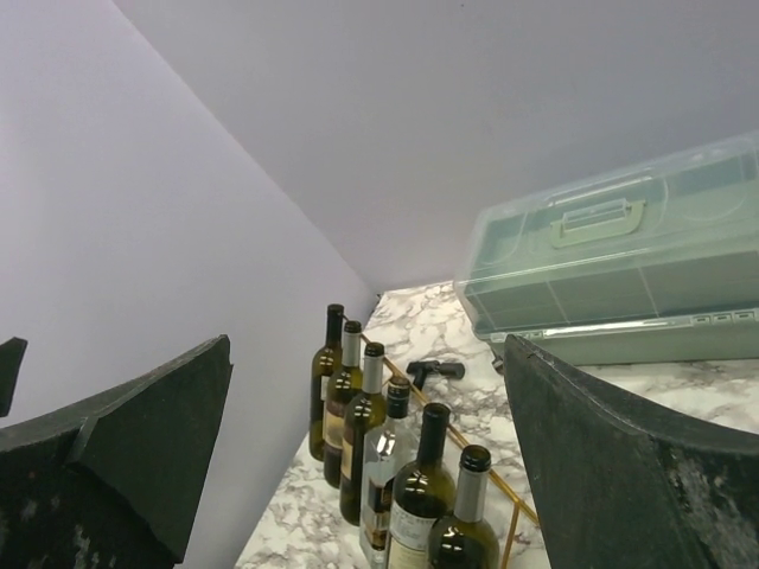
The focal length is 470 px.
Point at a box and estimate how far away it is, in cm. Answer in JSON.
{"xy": [629, 266], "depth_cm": 53.7}
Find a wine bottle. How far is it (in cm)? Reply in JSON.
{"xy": [463, 538], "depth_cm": 44.7}
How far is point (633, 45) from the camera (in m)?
0.588
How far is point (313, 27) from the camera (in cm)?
75.1
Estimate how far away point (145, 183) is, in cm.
84.8
